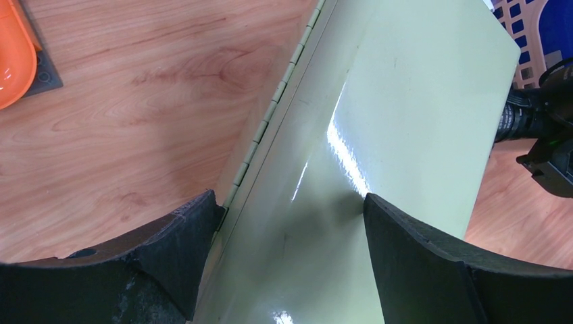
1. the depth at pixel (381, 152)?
approximately 15.4 cm
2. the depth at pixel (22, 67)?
approximately 24.7 cm
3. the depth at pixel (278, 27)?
approximately 34.5 cm
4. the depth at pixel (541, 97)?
approximately 28.3 cm
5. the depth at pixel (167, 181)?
approximately 30.3 cm
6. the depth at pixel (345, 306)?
approximately 15.3 cm
